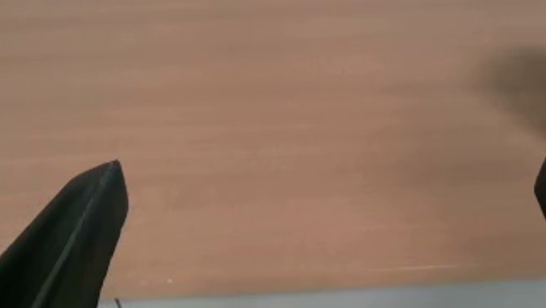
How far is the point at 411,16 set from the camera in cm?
75.8

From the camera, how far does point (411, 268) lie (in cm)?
40.4

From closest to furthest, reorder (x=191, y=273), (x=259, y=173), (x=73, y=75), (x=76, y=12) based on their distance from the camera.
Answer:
(x=191, y=273)
(x=259, y=173)
(x=73, y=75)
(x=76, y=12)

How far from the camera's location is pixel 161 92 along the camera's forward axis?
0.62 meters

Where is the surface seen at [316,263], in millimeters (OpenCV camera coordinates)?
(34, 84, 412)

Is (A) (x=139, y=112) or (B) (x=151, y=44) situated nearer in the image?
(A) (x=139, y=112)

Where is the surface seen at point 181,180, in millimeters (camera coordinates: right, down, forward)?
(-81, 24, 497)

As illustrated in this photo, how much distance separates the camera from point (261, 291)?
401 mm

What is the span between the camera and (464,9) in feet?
2.54

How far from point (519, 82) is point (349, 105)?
20.2 cm

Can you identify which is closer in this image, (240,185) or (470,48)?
(240,185)

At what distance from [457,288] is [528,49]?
38.9cm

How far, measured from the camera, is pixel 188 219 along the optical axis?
0.46 metres

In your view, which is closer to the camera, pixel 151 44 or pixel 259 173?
pixel 259 173

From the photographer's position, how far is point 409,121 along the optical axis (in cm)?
55.8

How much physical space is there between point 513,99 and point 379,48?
0.18 metres

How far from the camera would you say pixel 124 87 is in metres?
0.63

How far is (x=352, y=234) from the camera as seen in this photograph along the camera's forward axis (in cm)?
43.4

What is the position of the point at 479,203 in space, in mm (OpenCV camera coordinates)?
(176, 43, 456)

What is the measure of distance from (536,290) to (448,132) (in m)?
0.18

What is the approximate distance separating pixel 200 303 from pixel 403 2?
0.56 m

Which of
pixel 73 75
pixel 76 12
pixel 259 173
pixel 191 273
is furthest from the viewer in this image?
pixel 76 12

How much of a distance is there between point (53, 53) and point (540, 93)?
22.89 inches
